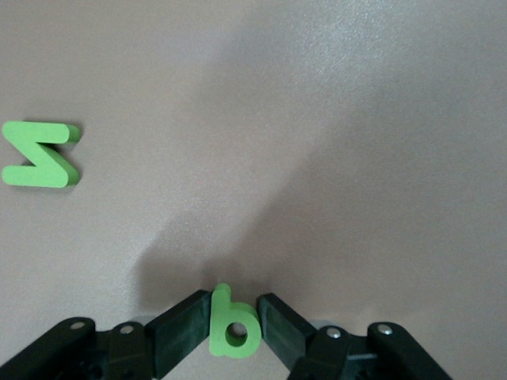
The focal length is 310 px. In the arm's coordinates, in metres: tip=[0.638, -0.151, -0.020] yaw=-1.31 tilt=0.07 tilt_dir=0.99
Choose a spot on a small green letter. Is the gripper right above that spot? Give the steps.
Small green letter: at (232, 336)
Spot straight below the gripper: (236, 309)
Gap right in the image ~ -0.001 m
Gap up in the image ~ -0.006 m
Image right, in the arm's axes = (cos(yaw), sin(yaw)) = (cos(-1.31), sin(-1.31)) = (0.258, -0.966)
Image up, in the arm's axes = (-sin(yaw), cos(yaw)) = (0.966, 0.258)
Move = gap right * image right + gap up * image up = -0.001 * (0.258, -0.966) + (-0.006) * (0.966, 0.258) = (-0.006, -0.001) m
New position = tip + move = (0.638, -0.151) + (-0.006, -0.001) = (0.632, -0.152) m
Length of the move = sqrt((-0.006)**2 + (-0.001)**2) = 0.006 m
Lined up (within 0.02 m)? 0.006 < 0.02, so yes
